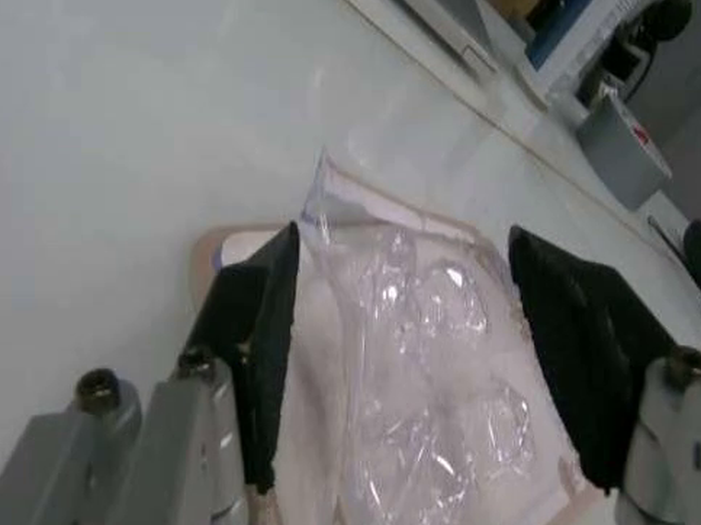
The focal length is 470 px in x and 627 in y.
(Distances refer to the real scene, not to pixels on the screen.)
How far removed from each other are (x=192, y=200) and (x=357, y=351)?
0.068 metres

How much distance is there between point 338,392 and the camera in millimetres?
155

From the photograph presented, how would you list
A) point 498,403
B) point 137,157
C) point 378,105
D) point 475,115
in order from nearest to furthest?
point 137,157
point 498,403
point 378,105
point 475,115

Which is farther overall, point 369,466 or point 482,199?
point 482,199

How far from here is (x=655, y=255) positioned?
0.504 m

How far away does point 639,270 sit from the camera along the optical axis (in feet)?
1.453

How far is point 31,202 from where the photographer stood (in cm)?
12.5

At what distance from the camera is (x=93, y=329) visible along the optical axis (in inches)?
4.70

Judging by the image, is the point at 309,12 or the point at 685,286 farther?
the point at 685,286

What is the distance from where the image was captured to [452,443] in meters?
0.168

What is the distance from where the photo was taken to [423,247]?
210 mm

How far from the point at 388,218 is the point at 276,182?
0.054m

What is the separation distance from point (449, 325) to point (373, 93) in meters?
0.125

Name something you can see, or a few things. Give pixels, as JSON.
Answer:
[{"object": "clear plastic wrapper", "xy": [425, 399]}]

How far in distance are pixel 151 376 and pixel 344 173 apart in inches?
4.62

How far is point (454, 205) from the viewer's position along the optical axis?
10.63 inches

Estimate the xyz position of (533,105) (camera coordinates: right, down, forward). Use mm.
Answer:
(195, -126, 496)

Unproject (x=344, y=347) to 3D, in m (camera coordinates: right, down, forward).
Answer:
(-0.002, 0.022, 0.164)
